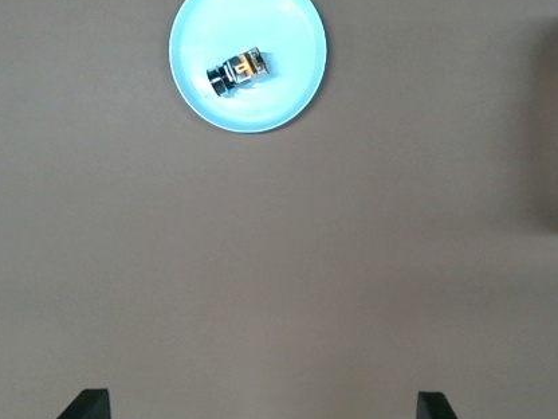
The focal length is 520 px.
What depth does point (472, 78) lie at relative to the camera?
61.1 cm

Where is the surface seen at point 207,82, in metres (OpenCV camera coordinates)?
(-0.086, -0.152, 0.631)

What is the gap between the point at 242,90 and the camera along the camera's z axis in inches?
24.84

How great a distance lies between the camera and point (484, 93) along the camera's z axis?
612mm

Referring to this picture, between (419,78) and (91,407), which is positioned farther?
(419,78)

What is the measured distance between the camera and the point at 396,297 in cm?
65.6

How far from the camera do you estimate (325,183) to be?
64.3cm

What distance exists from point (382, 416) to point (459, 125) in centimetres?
39.0

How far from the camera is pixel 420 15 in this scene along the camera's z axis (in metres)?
0.606

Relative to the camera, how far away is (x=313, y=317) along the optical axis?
66.9cm

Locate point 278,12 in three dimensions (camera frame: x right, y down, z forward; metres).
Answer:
(0.000, -0.230, 0.613)

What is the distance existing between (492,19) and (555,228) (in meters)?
0.263

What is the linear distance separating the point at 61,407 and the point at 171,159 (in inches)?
14.98

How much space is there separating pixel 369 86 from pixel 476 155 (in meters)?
0.154

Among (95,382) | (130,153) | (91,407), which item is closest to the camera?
(91,407)

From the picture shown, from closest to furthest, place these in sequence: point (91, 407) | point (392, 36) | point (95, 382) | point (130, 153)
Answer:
point (91, 407)
point (392, 36)
point (130, 153)
point (95, 382)

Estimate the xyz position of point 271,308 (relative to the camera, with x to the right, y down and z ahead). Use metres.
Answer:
(-0.009, 0.128, 0.672)

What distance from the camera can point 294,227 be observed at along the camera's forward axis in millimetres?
654

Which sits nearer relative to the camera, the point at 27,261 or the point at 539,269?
the point at 539,269

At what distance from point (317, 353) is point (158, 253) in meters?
0.244

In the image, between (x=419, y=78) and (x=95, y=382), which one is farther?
(x=95, y=382)

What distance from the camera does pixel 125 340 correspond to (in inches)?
27.37

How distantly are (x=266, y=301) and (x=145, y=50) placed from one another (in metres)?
0.345
